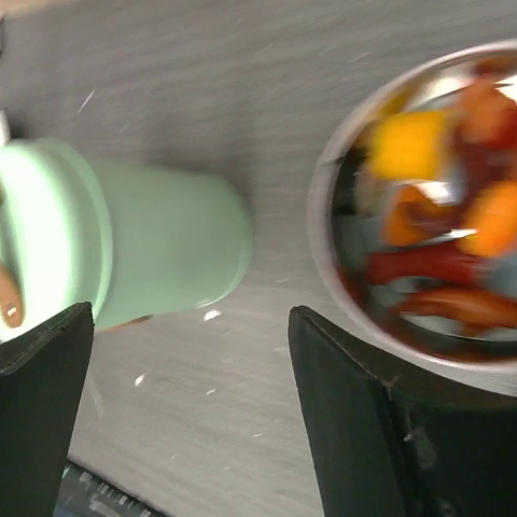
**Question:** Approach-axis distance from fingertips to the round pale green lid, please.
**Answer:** approximately 5.0 cm

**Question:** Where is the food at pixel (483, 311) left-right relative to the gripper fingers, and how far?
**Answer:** right 14.3 cm

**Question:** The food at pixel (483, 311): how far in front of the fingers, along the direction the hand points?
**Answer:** approximately 3.2 cm

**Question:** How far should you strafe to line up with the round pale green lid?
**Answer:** left 6.4 cm

